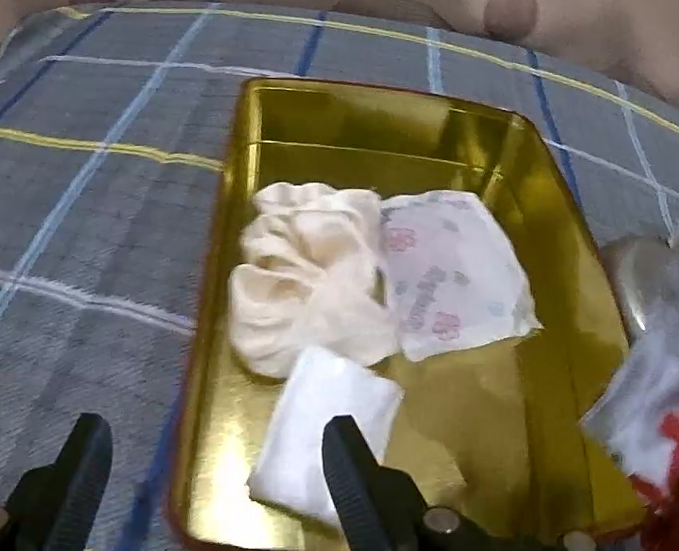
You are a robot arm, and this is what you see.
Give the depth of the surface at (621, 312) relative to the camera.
0.193 m
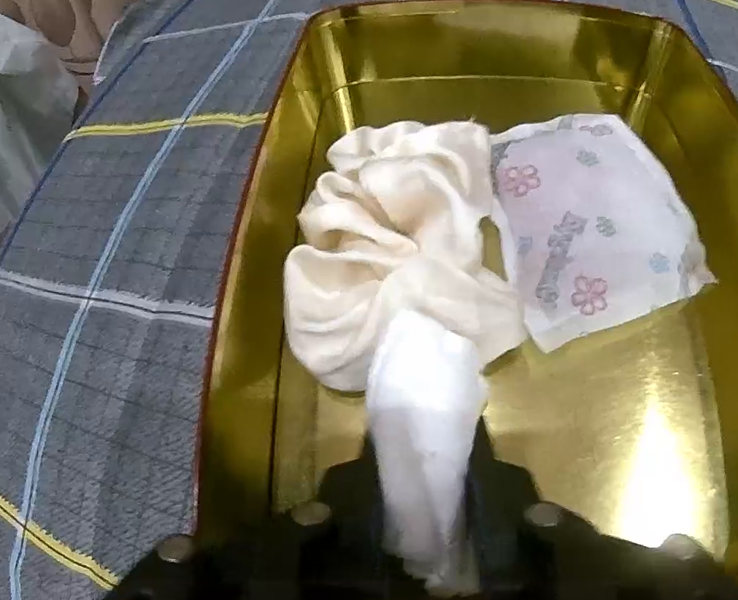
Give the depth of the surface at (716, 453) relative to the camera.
0.110 m
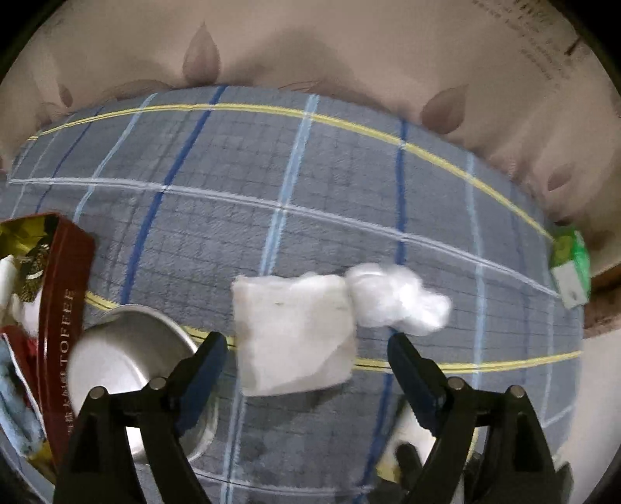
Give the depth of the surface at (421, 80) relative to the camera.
0.174 m
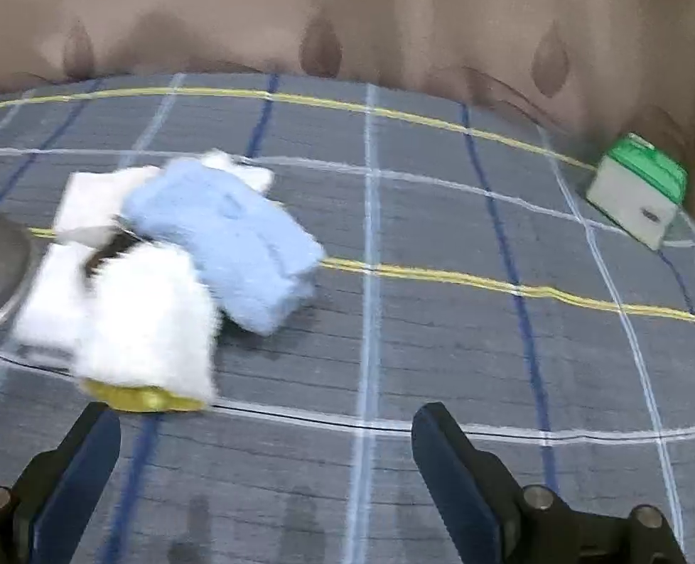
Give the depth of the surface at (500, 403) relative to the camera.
0.229 m
